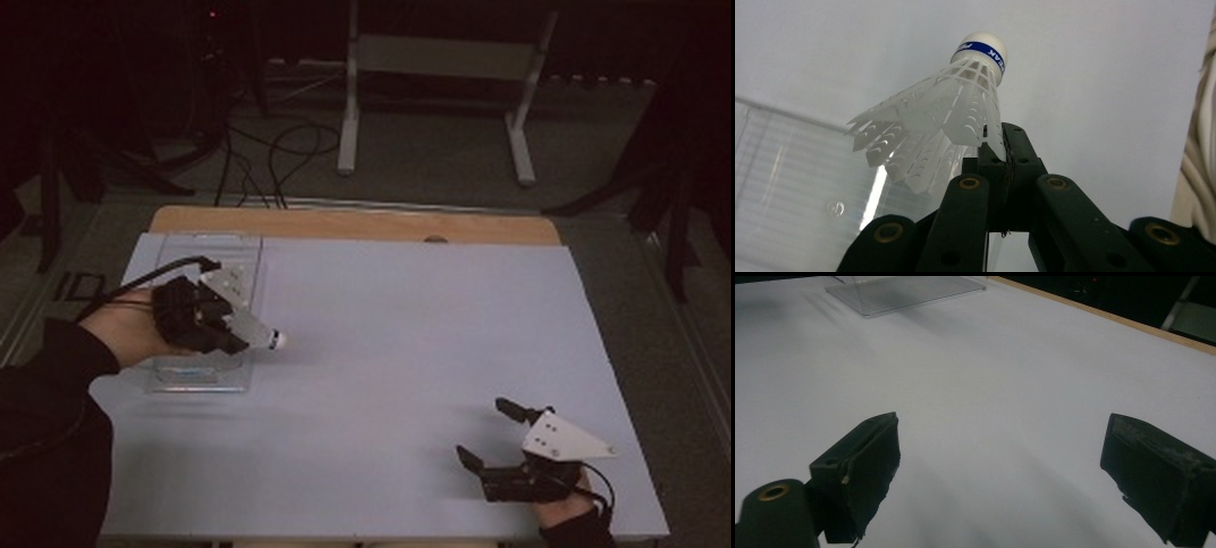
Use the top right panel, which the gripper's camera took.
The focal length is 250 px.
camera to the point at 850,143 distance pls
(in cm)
25
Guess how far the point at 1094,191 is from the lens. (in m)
0.24
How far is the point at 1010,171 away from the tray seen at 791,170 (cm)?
26
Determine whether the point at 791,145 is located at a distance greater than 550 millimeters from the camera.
no
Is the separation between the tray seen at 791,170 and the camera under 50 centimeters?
yes
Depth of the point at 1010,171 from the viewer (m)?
0.08
